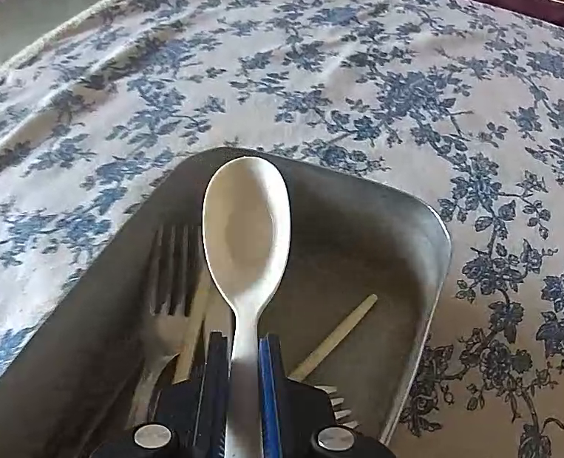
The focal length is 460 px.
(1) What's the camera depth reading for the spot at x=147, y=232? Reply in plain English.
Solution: From the lens, the spot at x=147, y=232 is about 19.0 centimeters away.
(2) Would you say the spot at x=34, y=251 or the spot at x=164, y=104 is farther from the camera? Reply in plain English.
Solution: Of the spot at x=34, y=251 and the spot at x=164, y=104, the more remote from the camera is the spot at x=164, y=104.
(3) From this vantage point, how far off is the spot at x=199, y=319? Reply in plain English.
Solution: The camera is separated from the spot at x=199, y=319 by 18.0 centimeters.
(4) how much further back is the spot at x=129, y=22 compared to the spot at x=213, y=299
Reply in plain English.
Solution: Along the depth axis, the spot at x=129, y=22 lies beyond the spot at x=213, y=299 by 29.1 centimeters.
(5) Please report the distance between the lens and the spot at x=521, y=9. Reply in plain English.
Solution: The estimated depth of the spot at x=521, y=9 from the camera is 80.9 centimeters.
